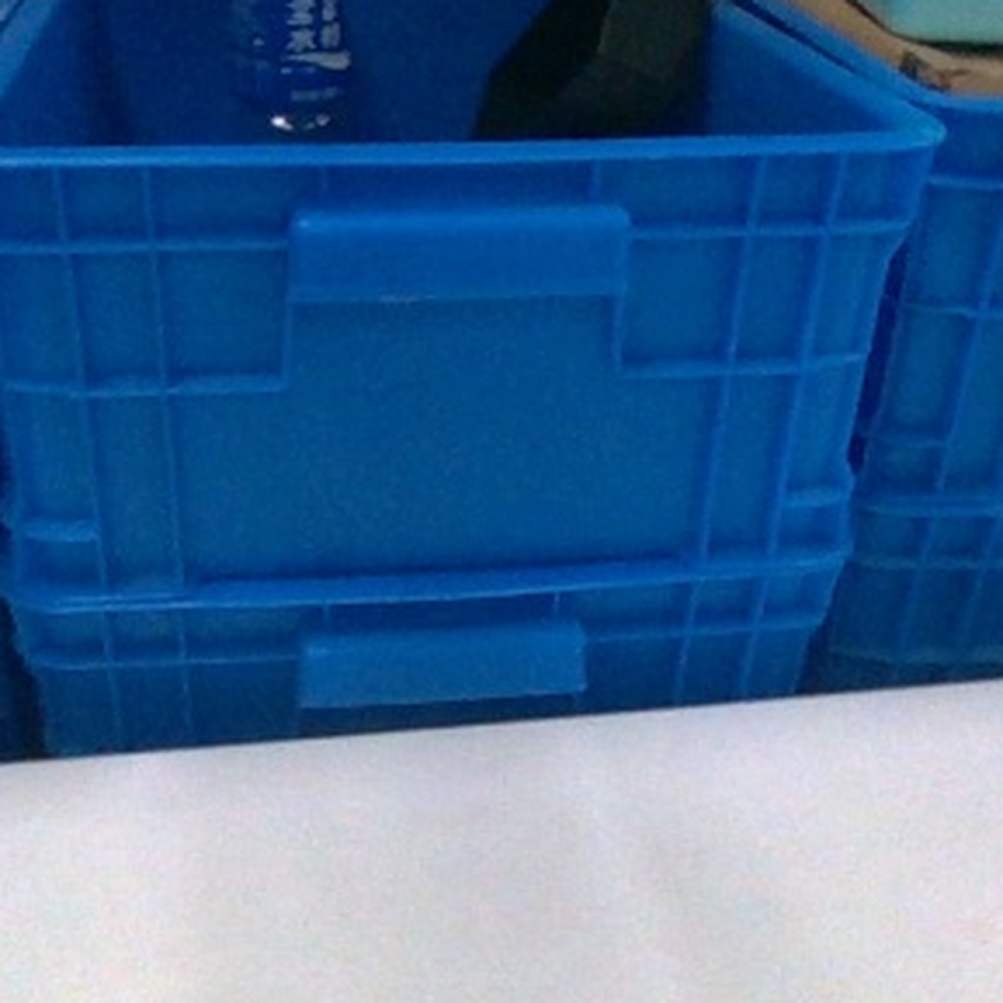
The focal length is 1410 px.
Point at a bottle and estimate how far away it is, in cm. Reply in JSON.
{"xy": [289, 5], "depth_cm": 70.5}
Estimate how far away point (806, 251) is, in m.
0.45
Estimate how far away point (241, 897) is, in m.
0.44
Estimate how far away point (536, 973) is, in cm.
41.7
